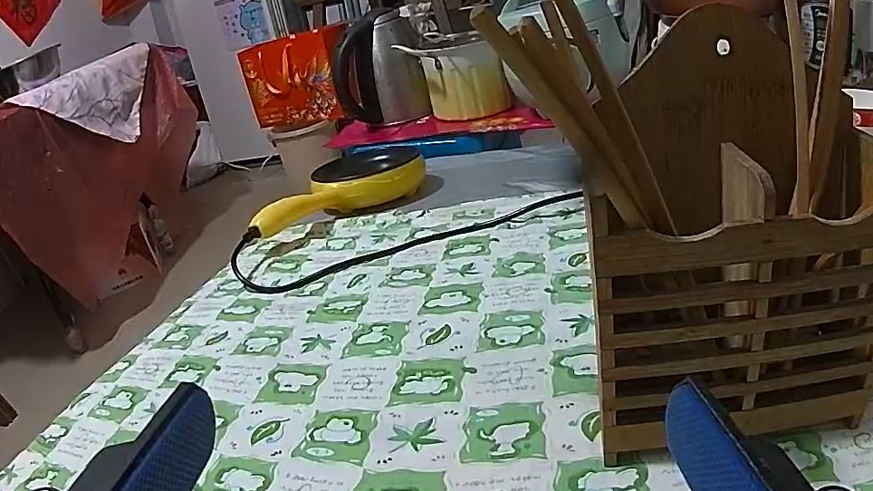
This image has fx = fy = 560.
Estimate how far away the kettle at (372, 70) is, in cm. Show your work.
Real size ≈ 16.4 cm
Edge pixels: (333, 78), (420, 61)
Size in pixels = √((420 − 333)² + (78 − 61)²) = 89 px
Distance = focal length × real size ÷ size in pixels = 560 × 16.4 ÷ 89 = 103.2 cm
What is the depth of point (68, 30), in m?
2.16
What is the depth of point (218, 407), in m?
0.33
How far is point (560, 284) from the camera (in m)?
0.40
